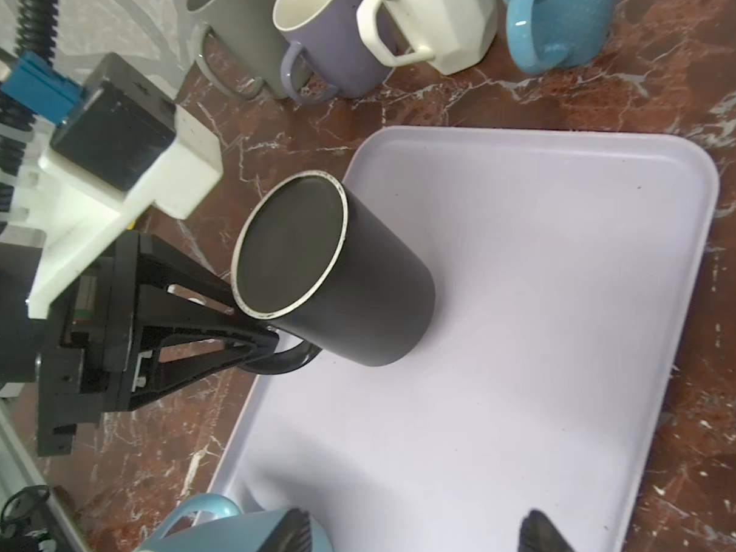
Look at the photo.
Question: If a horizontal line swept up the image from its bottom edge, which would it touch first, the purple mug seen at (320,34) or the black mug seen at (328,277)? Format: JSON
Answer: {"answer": "the black mug"}

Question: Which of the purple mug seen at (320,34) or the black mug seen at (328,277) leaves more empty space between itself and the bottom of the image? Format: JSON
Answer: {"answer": "the purple mug"}

